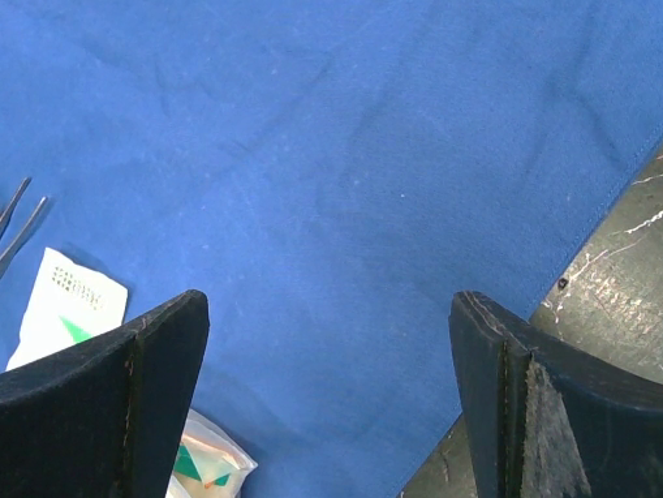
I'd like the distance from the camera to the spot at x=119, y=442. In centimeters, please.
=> 9.2 cm
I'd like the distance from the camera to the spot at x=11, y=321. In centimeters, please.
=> 29.7 cm
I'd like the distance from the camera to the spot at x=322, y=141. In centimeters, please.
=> 24.5 cm
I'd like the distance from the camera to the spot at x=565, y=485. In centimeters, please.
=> 7.2 cm
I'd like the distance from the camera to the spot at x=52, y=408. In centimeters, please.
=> 7.2 cm
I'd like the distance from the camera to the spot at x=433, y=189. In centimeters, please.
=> 22.8 cm
